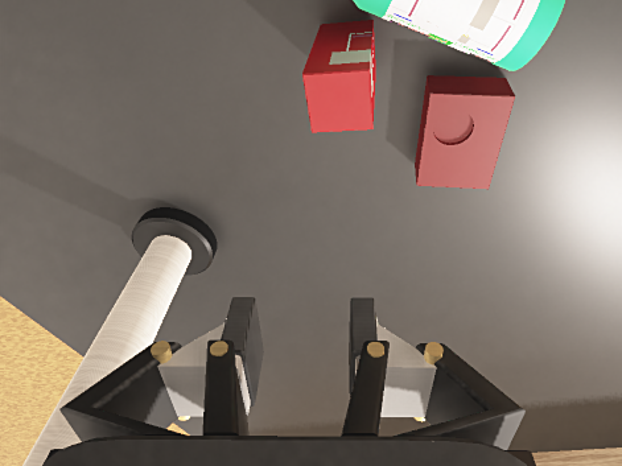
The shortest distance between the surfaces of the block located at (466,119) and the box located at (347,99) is 0.041 m.
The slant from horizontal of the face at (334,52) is 90°.
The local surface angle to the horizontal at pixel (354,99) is 0°.
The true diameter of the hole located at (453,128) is 0.031 m.
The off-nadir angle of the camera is 44°.
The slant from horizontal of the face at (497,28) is 8°.
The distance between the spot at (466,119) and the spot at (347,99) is 0.118 m.
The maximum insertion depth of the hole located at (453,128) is 0.004 m.
